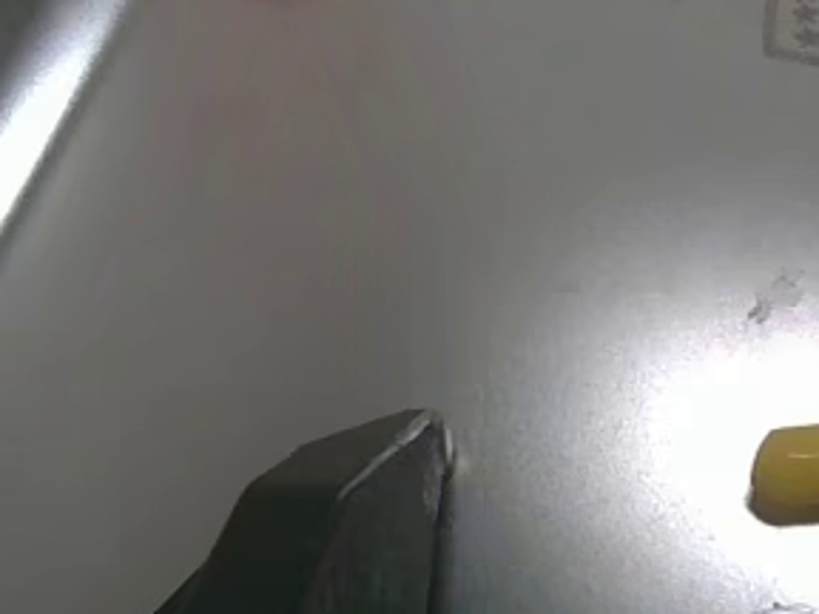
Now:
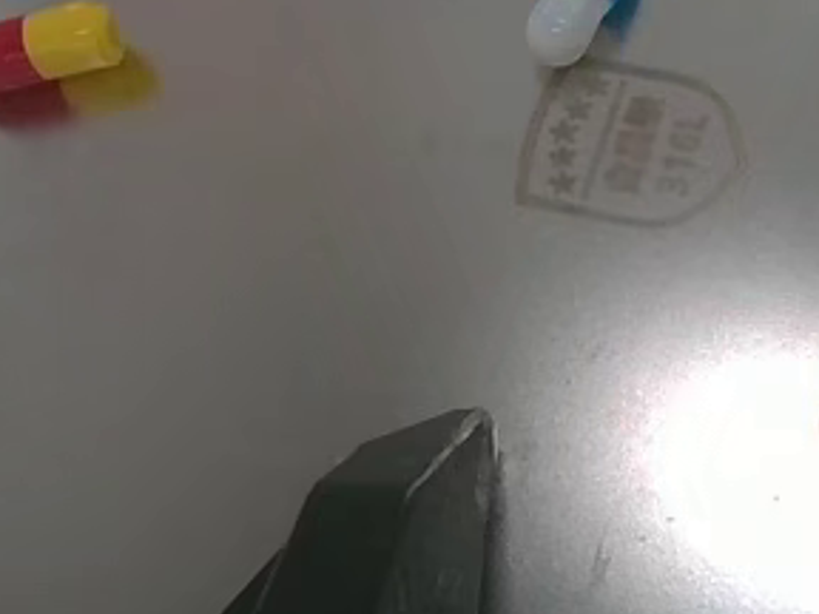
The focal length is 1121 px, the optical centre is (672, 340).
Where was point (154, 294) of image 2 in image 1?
[418, 134]
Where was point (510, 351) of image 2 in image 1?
[772, 188]
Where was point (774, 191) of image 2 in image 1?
out of view
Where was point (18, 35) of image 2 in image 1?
out of view
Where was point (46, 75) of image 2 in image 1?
out of view
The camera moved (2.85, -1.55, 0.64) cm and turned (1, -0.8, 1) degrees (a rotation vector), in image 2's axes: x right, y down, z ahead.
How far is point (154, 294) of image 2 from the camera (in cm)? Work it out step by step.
Same point in image 1: (418, 134)
Lens distortion: small
Corrected for the turn = (418, 134) rotated by (-1, 0.8, -1) degrees = (432, 159)
Parallax in x = 432 − 154 = 278 px
Pixels from centre = 432 − 672 = -240 px
Depth = (focal length × move right − pixels from centre × move ahead) / parallax = (1121 × 2.85 − (-240) × 0.64) / 278 = (3194.85 − (-153.6)) / 278 = 3348.45 / 278 = 12.0 cm
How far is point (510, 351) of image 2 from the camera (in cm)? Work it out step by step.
Same point in image 1: (772, 188)
Lens distortion: small
Corrected for the turn = (772, 188) rotated by (-1, 0.8, -1) degrees = (785, 206)
Parallax in x = 785 − 510 = 275 px
Pixels from centre = 785 − 672 = 113 px
Depth = (focal length × move right − pixels from centre × move ahead) / parallax = (1121 × 2.85 − 113 × 0.64) / 275 = (3194.85 − 72.32) / 275 = 3122.53 / 275 = 11.4 cm
